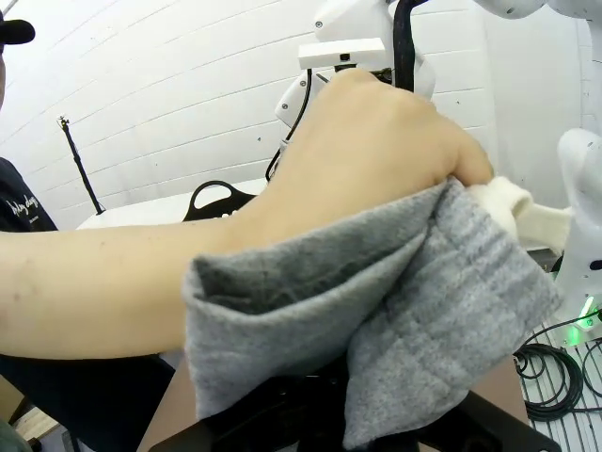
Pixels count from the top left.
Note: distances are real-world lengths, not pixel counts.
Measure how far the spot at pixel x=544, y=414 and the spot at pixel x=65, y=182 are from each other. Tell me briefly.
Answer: About 283 cm apart.
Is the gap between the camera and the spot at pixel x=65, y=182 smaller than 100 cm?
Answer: No
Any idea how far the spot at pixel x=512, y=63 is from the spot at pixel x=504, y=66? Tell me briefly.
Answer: About 5 cm, straight-line.
